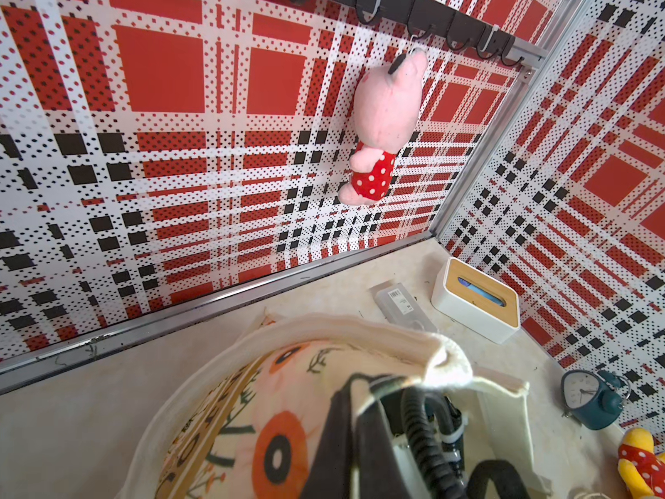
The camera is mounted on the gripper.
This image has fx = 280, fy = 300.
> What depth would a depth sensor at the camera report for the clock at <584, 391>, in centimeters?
50.8
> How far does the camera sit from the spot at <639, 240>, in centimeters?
50.8
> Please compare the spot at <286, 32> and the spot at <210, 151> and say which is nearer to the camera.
spot at <286, 32>
